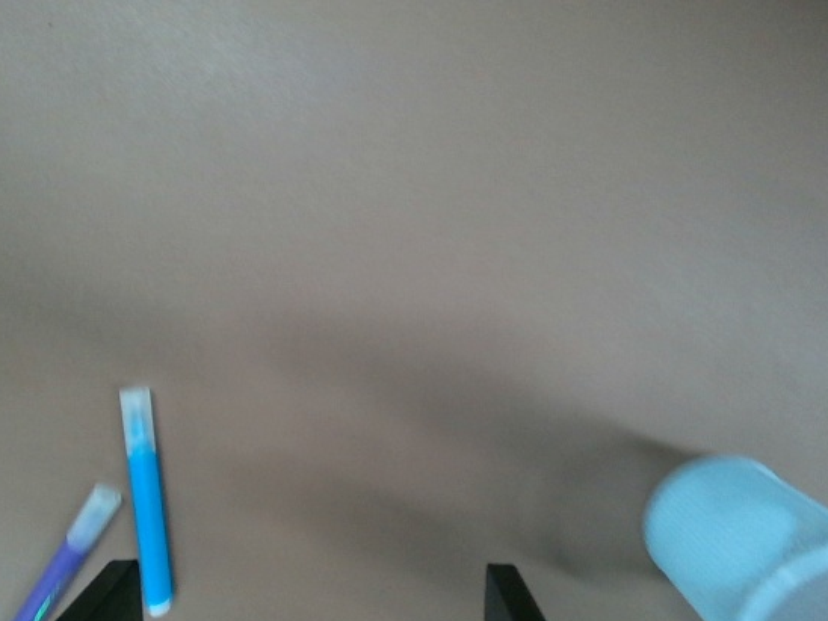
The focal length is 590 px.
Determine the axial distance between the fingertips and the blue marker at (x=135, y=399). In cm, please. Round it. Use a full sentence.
The forward offset of the blue marker at (x=135, y=399) from the gripper's fingertips along the gripper's pointing direction is 15 cm.

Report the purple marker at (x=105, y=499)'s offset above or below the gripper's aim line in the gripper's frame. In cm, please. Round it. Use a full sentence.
The up/down move of the end effector in its own frame that lines it up with the purple marker at (x=105, y=499) is 3 cm down.

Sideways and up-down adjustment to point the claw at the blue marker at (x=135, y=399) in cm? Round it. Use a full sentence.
The end effector points straight at the blue marker at (x=135, y=399) after shifting 11 cm to the left and 2 cm up.

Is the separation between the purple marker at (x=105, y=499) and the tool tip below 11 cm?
no

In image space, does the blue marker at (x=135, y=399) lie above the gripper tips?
Yes.

